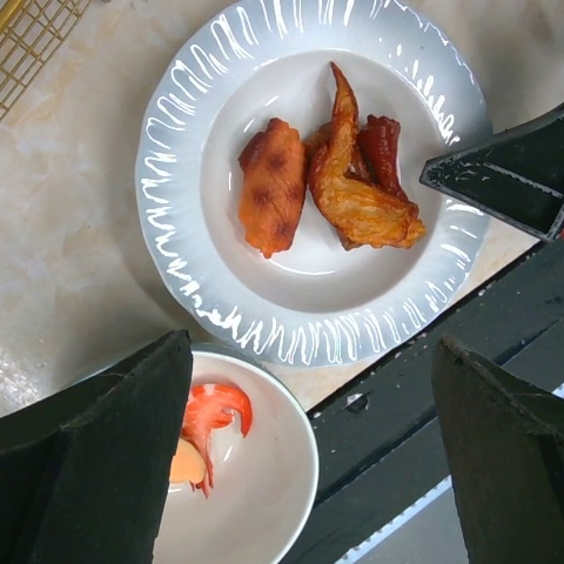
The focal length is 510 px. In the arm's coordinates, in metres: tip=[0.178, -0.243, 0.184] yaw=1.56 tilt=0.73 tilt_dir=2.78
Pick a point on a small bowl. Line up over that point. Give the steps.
Small bowl: at (234, 528)
Going straight down, the gripper lands at: (227, 267)
Gap right in the picture ≈ -0.002 m
Gap up in the picture ≈ -0.157 m
Picture right, in the arm's axes = (cos(yaw), sin(yaw)) = (cos(1.56), sin(1.56)) = (0.011, 1.000)
Picture up, in the arm's axes = (-sin(yaw), cos(yaw)) = (-1.000, 0.011)
Move = gap right × picture right + gap up × picture up = -0.002 × (0.011, 1.000) + (-0.157) × (-1.000, 0.011) = (0.157, -0.004) m
Target = tip + move = (0.178, -0.243) + (0.157, -0.004) = (0.335, -0.247) m
Length of the move = √(0.157² + (-0.004)²) = 0.157 m
Lined up before moving (within 0.02 m)? 0.157 ≥ 0.02, so no
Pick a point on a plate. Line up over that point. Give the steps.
Plate: at (321, 306)
Going straight down, the gripper lands at: (227, 267)
Gap right in the picture ≈ 0.056 m
Gap up in the picture ≈ -0.026 m
Picture right, in the arm's axes = (cos(yaw), sin(yaw)) = (cos(1.56), sin(1.56)) = (0.011, 1.000)
Picture up, in the arm's axes = (-sin(yaw), cos(yaw)) = (-1.000, 0.011)
Move = gap right × picture right + gap up × picture up = 0.056 × (0.011, 1.000) + (-0.026) × (-1.000, 0.011) = (0.027, 0.056) m
Target = tip + move = (0.178, -0.243) + (0.027, 0.056) = (0.205, -0.187) m
Length of the move = √(0.027² + 0.056²) = 0.062 m
Lined up before moving (within 0.02 m)? 0.062 ≥ 0.02, so no
